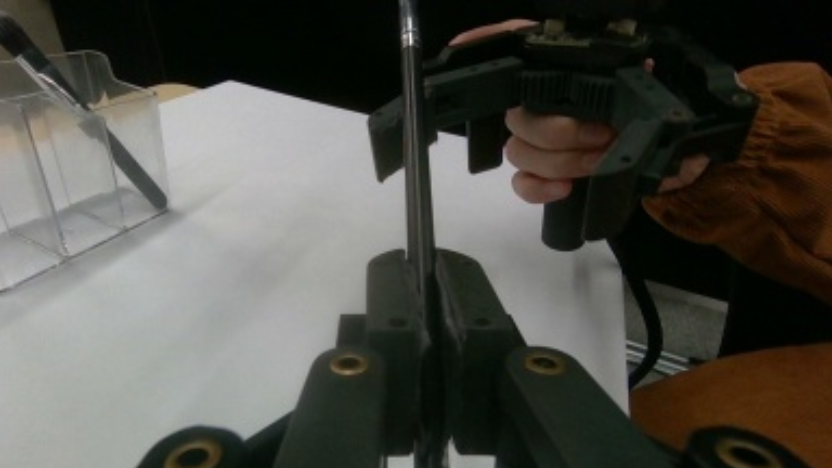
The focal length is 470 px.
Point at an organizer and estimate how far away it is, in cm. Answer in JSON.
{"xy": [29, 198], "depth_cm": 24.9}
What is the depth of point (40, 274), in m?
0.272
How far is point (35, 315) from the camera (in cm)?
24.7
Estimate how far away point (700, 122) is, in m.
0.165
